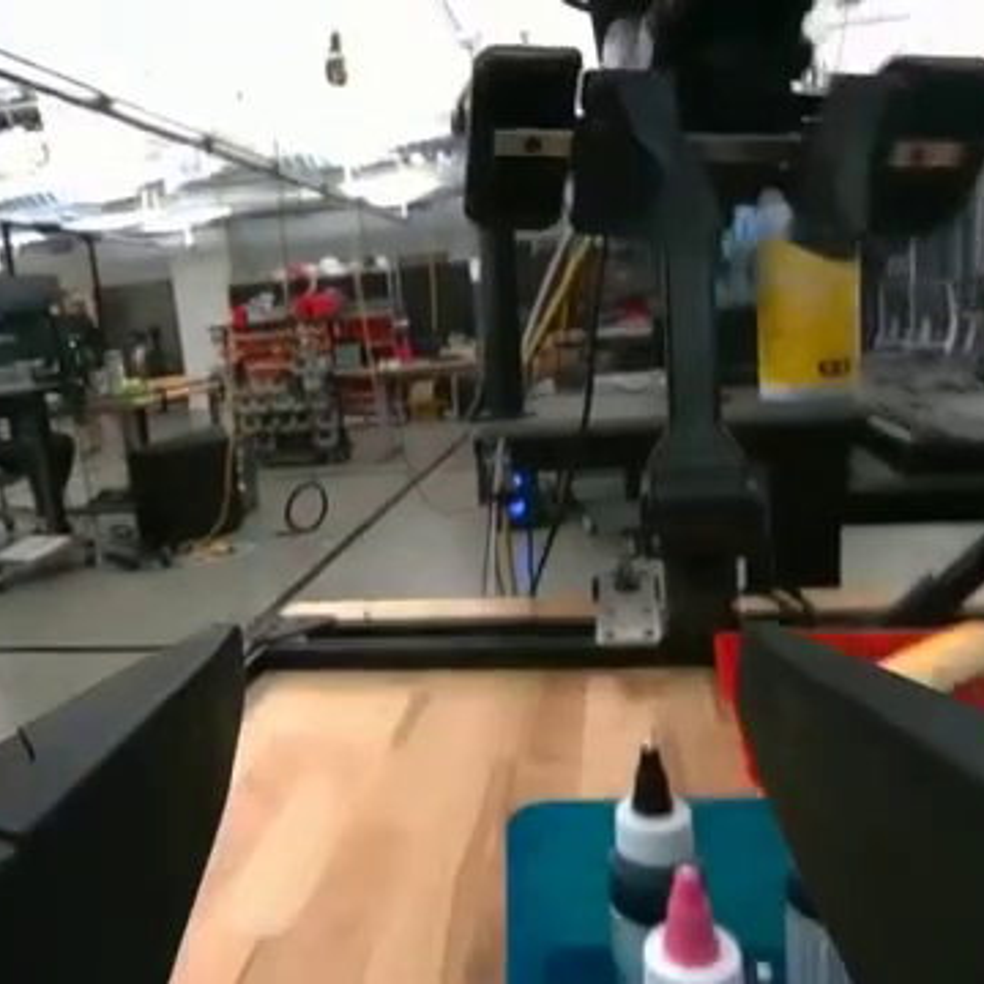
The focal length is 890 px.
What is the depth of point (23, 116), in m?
4.922
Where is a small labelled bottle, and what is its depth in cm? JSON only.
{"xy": [654, 815], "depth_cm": 31.6}
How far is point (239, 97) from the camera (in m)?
4.891
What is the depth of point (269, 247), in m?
5.173
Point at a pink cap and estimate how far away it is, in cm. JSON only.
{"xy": [690, 930], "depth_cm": 24.3}
